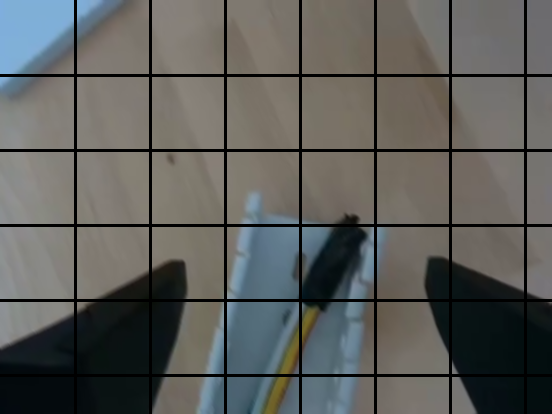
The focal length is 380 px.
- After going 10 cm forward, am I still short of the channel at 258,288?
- Nope
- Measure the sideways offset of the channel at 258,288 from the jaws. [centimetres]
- Left 1.6 cm
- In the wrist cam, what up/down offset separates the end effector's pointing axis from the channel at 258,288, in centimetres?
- Down 3.8 cm
